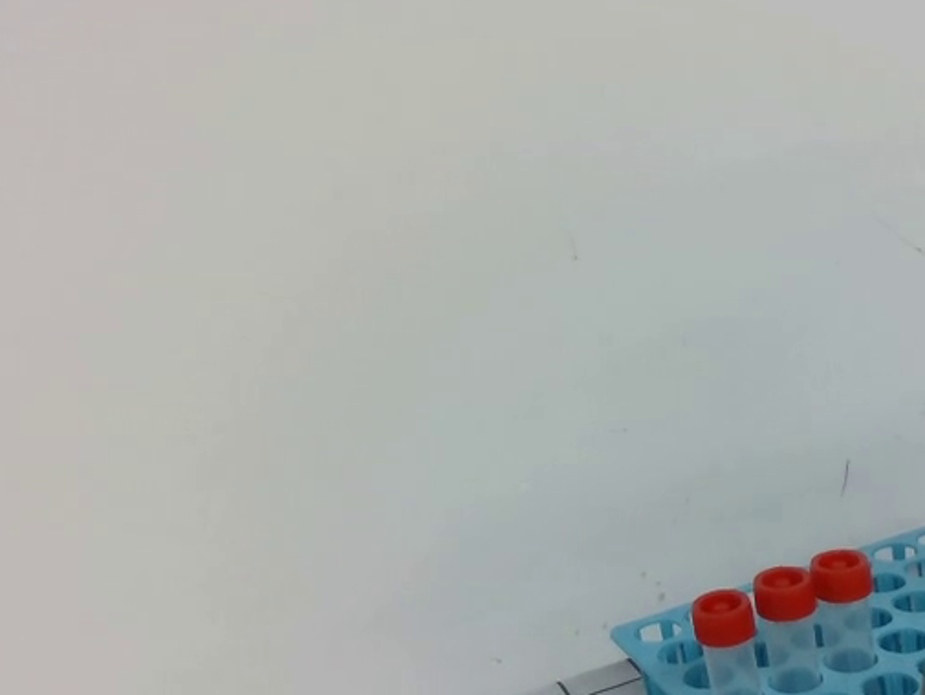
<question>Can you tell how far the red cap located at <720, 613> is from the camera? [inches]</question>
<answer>The camera is 19.8 inches from the red cap located at <720, 613>.</answer>
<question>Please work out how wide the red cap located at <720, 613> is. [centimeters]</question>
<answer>It measures about 2.7 centimeters.</answer>
